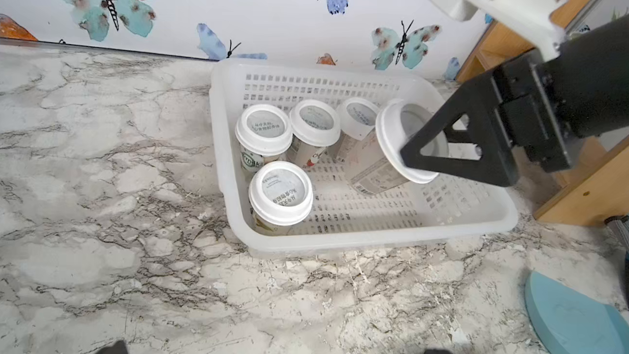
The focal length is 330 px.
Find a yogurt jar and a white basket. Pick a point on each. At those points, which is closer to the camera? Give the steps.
Yogurt jar: at (279, 188), depth ≈ 34.6 cm
White basket: at (448, 208), depth ≈ 43.5 cm
Comparison: 34.6 < 43.5
Closer to the camera: yogurt jar
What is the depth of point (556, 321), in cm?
42.3
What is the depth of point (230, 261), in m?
0.379
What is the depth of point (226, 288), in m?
0.361
